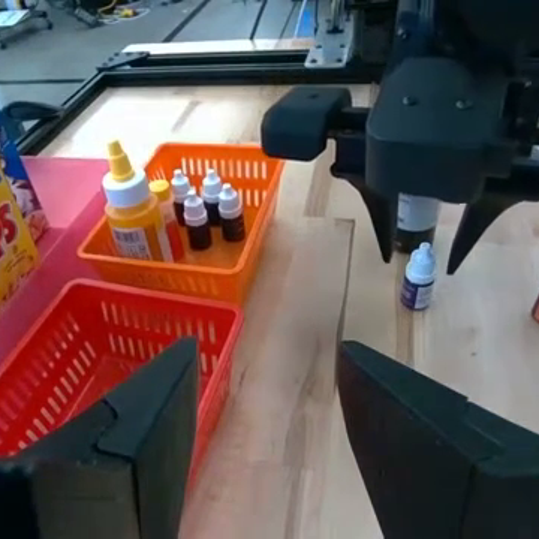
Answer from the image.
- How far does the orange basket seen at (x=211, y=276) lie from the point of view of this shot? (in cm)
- 28.9 cm
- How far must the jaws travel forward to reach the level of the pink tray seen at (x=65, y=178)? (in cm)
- 31.2 cm
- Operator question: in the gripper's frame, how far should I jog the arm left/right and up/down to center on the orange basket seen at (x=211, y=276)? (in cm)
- 1.8 cm to the left, then 4.4 cm down
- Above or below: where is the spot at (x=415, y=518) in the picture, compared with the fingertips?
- below
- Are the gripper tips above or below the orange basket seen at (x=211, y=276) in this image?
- below
